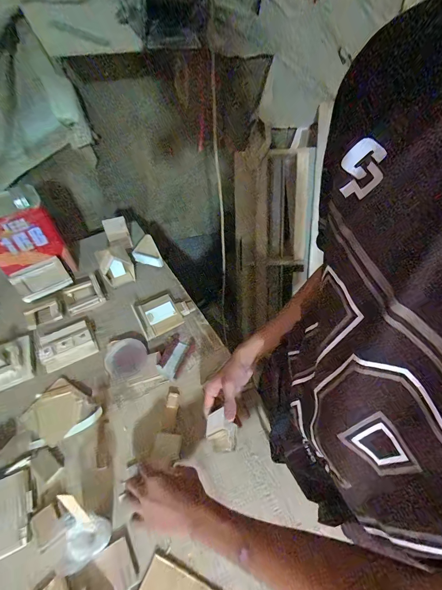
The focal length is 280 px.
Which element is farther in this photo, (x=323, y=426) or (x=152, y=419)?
(x=152, y=419)

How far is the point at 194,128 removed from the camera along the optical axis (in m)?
0.95

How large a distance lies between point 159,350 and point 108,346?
5.13 inches

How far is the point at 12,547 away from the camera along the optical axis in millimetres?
457

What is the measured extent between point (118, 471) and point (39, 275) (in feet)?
1.88

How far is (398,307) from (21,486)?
686 mm

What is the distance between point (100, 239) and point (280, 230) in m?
0.83

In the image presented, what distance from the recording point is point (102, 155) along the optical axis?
1.01m

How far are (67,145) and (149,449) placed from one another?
92.3cm

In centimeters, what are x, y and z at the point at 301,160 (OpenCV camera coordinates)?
(37.0, -61.9, 127.0)

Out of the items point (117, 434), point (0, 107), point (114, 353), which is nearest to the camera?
point (117, 434)

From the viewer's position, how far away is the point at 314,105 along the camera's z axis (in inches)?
48.46

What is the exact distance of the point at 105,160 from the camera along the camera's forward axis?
3.422ft

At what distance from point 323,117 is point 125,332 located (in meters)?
1.19

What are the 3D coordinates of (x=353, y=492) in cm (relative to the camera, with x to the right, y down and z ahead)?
(12.0, 17.8, 24.9)

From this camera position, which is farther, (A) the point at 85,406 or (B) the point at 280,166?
(B) the point at 280,166

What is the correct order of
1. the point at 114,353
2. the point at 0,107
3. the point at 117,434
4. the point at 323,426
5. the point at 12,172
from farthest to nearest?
1. the point at 12,172
2. the point at 0,107
3. the point at 114,353
4. the point at 117,434
5. the point at 323,426

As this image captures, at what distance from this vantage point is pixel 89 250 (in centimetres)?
102.3

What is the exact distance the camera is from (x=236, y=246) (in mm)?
1303

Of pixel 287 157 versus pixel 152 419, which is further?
pixel 287 157

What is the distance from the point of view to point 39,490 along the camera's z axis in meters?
0.51

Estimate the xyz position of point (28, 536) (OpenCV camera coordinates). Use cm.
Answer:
(-32.5, 40.9, 46.6)

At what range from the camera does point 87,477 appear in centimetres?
52.2
